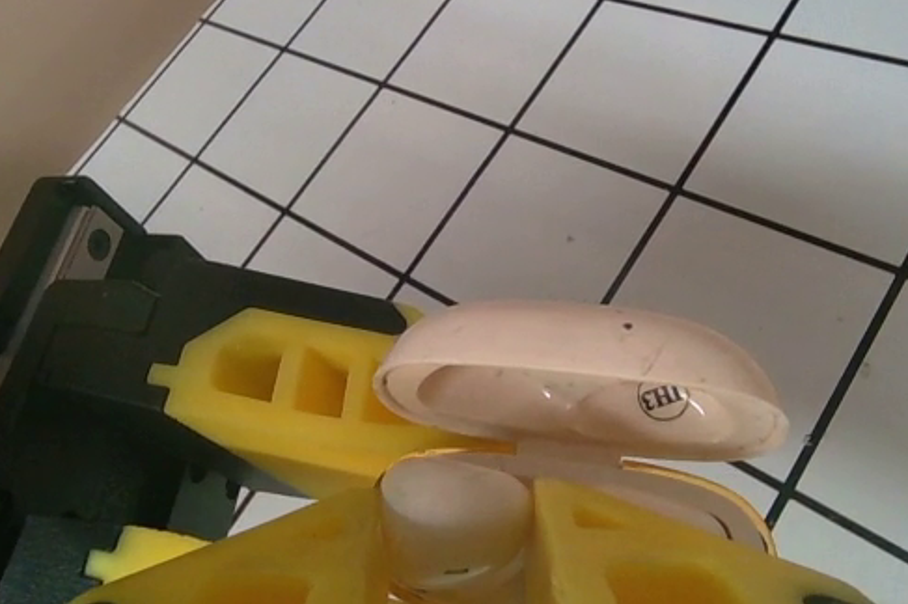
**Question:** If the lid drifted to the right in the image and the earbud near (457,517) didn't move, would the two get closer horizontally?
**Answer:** no

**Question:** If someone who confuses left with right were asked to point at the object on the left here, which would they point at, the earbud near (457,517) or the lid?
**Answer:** the lid

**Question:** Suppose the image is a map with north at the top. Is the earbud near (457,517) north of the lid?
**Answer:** no

